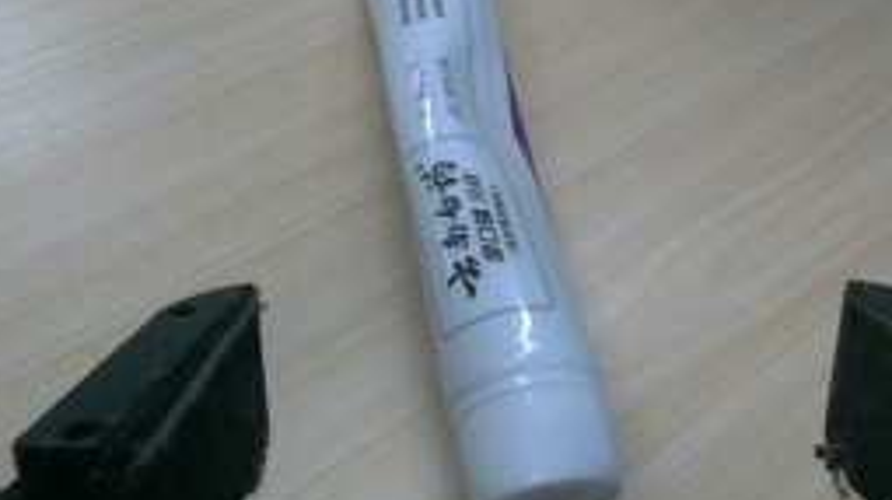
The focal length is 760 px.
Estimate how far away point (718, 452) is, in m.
0.156
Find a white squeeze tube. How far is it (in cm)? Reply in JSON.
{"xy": [519, 361], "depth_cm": 13.3}
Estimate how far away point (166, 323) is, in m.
0.085
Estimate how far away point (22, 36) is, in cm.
20.8
